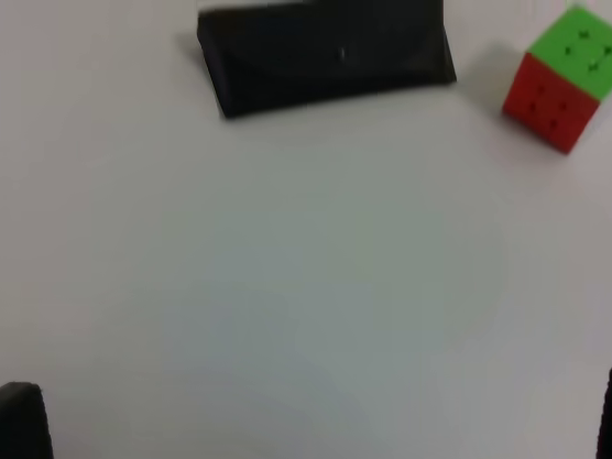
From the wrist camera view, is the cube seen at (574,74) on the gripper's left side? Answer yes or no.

No

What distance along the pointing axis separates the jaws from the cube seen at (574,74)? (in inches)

The cube seen at (574,74) is 10.7 in ahead.

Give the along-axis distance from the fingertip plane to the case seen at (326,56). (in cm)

32.4 cm forward.

